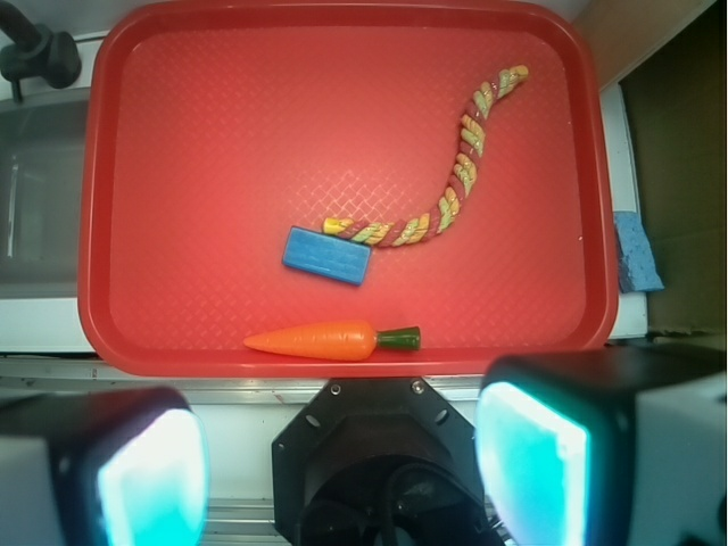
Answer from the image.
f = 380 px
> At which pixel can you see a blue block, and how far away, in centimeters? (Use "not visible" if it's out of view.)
<325, 255>, 27.6 centimeters
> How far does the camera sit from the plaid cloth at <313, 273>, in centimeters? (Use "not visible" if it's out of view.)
not visible
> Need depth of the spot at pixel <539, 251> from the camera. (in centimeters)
29.3
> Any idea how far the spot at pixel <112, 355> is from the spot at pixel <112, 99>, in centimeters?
20.2
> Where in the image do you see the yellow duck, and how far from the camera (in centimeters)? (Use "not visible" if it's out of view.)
not visible
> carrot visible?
yes
